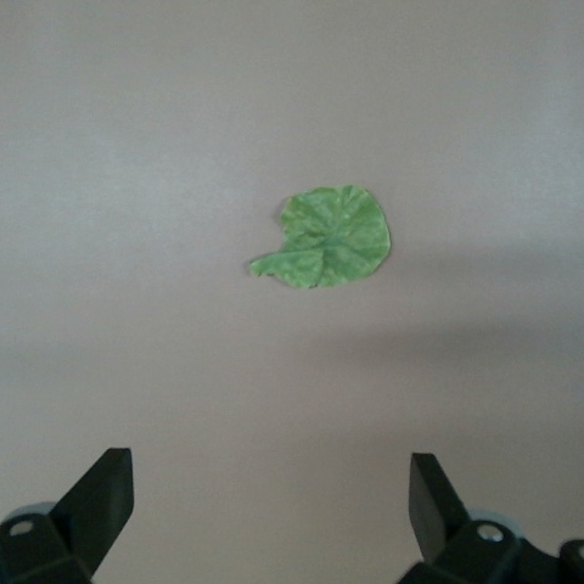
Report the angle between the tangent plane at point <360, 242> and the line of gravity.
Roughly 88 deg
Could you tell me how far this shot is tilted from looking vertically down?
Roughly 8 deg
